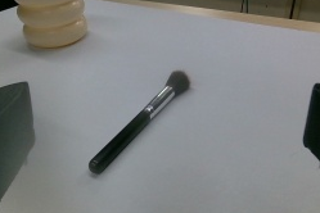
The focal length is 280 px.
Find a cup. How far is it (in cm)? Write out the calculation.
Pixel: (49, 9)
Edges: (18, 15), (84, 4)
Size in pixels = sqrt((84 - 18)**2 + (15 - 4)**2) = 67 px
True size ~ 9.7 cm
Depth = focal length * true size / size in pixels = 280 * 9.7 / 67 = 40.5 cm
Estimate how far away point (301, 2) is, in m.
1.398
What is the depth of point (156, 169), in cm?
21.8
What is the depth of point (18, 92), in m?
0.079
